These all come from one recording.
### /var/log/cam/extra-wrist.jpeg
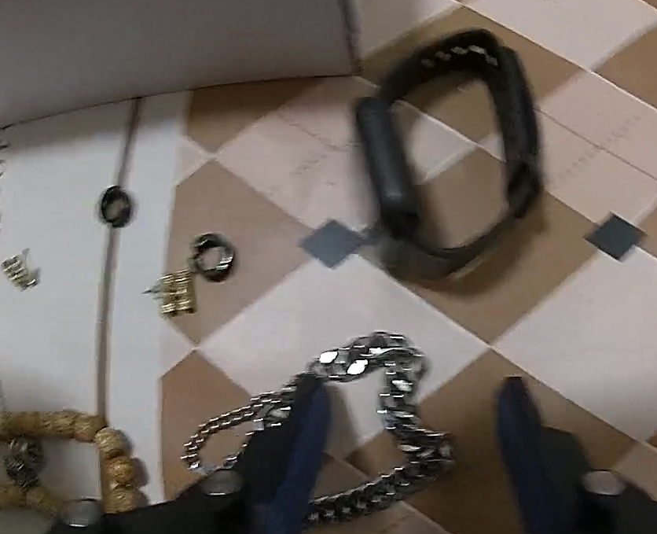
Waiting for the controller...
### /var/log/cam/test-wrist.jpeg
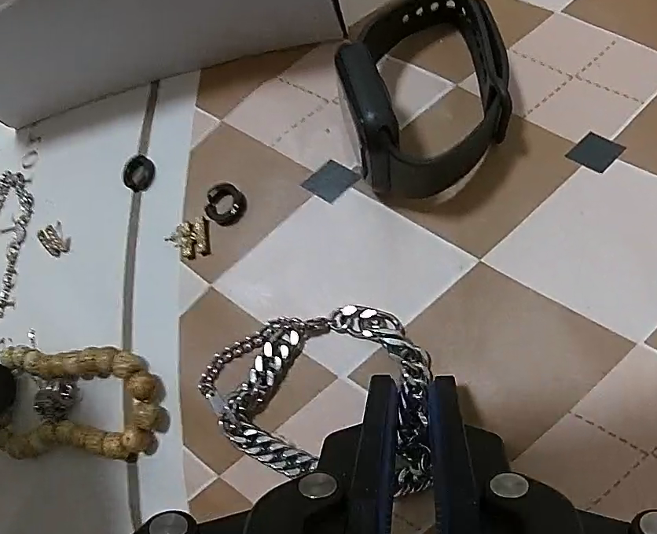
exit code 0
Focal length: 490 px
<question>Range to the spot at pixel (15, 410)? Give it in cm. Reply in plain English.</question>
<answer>16 cm from the camera.</answer>
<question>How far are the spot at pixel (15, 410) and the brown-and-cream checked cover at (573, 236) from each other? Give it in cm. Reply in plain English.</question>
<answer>~21 cm</answer>
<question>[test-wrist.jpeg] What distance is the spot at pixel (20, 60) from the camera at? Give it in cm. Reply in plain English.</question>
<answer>The camera is 15 cm from the spot at pixel (20, 60).</answer>
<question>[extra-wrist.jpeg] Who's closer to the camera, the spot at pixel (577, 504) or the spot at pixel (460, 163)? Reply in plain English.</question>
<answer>The closer one is the spot at pixel (577, 504).</answer>
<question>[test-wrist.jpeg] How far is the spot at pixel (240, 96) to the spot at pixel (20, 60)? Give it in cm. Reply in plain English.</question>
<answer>Approximately 9 cm.</answer>
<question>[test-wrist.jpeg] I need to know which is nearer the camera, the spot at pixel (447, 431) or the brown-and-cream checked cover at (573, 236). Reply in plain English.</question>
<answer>That's the spot at pixel (447, 431).</answer>
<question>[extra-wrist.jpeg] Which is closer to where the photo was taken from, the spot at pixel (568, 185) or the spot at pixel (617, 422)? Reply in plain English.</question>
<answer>It's the spot at pixel (617, 422).</answer>
